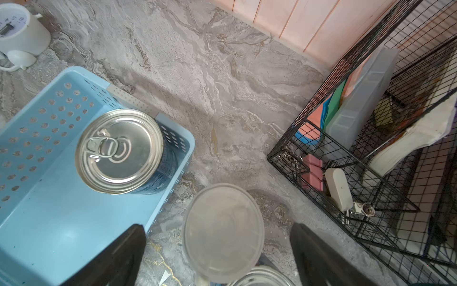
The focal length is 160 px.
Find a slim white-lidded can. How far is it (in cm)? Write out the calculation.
Position in the image: (224, 232)
Endpoints: (184, 248), (262, 217)
Size in the image = √((262 - 184)² + (248 - 217)²) = 84 px
True size ≈ 6.5 cm
Distance from the camera = focal length · true size / size in the image = 160 · 6.5 / 84 = 12.4 cm
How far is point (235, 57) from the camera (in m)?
0.366
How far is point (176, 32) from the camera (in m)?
0.372
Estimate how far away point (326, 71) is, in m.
0.377
